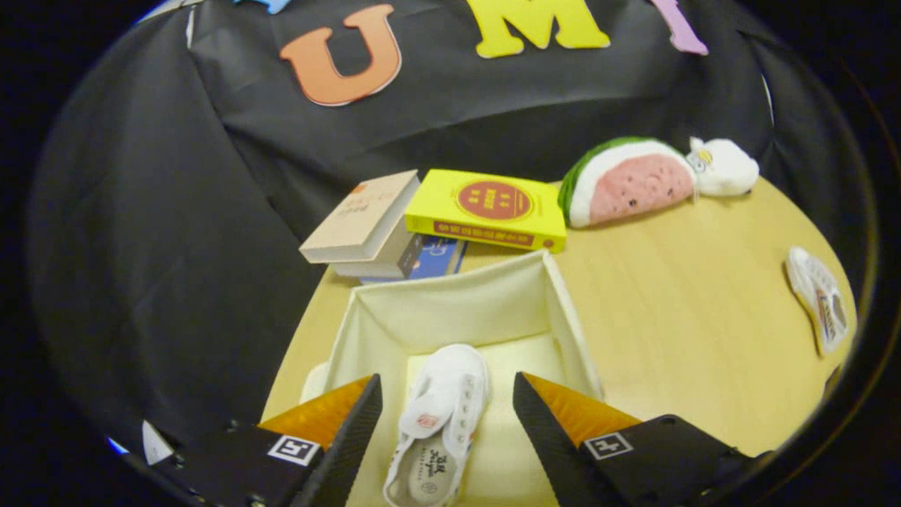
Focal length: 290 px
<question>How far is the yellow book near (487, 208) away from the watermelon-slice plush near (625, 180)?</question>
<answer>249 mm</answer>
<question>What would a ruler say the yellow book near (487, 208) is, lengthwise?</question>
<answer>263 mm</answer>
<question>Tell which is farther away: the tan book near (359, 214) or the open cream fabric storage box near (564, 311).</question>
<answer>The tan book</answer>
